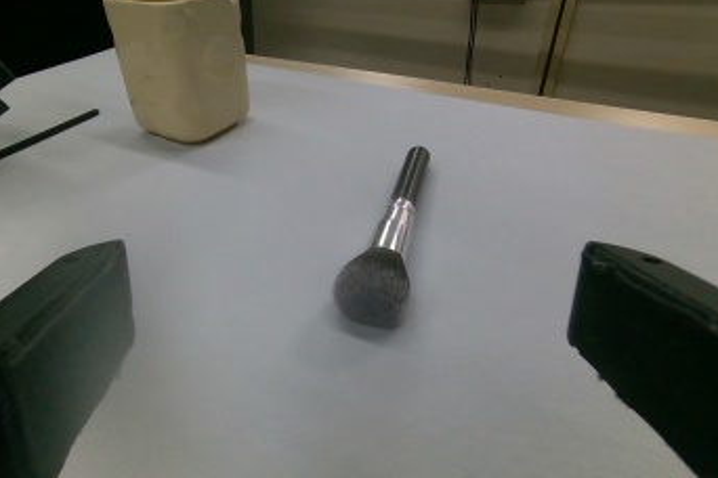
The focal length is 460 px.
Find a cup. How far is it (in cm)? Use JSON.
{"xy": [173, 22], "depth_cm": 31.5}
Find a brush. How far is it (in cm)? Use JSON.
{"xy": [372, 286], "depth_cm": 19.8}
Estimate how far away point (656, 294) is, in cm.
6.9
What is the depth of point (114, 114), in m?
0.443
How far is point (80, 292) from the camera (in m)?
0.071
